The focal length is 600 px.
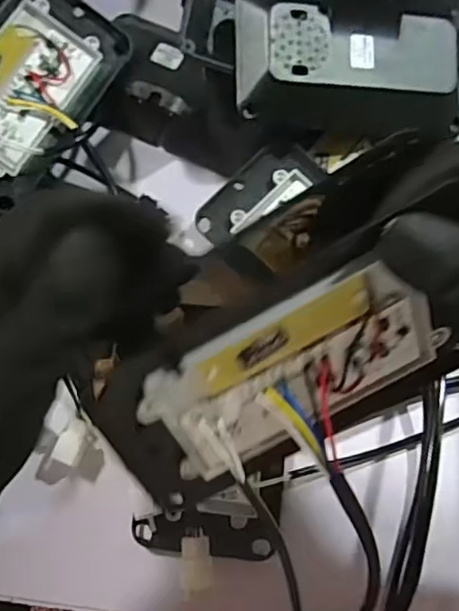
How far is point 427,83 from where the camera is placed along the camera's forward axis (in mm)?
435

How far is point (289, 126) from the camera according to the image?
433mm

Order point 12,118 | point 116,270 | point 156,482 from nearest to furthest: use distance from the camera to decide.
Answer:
point 116,270
point 156,482
point 12,118

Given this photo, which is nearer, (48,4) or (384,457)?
(384,457)

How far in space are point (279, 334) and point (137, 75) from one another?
29.3cm

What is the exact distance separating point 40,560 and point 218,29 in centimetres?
36.4

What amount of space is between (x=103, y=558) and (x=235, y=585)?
0.082 meters

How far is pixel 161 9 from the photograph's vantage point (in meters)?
0.492

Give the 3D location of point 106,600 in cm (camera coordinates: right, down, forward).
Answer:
(-7.4, 17.9, 33.4)

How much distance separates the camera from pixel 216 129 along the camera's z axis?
0.439 meters

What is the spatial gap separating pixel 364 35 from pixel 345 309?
0.263 m

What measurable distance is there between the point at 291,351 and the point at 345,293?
2.8 centimetres

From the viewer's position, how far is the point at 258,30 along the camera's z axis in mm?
414

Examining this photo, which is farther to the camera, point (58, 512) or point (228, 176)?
point (228, 176)

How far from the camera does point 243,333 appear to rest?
22.0 centimetres

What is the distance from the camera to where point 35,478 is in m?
0.357

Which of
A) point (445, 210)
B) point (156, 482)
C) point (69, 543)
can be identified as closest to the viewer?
point (445, 210)

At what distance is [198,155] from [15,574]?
0.306 meters

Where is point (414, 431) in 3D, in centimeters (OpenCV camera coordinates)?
(11.4, 8.0, 37.9)

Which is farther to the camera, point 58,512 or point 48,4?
point 48,4

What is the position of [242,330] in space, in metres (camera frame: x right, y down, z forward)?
(0.004, 0.010, 0.220)

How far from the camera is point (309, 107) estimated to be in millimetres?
440

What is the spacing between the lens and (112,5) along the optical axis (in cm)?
49.6
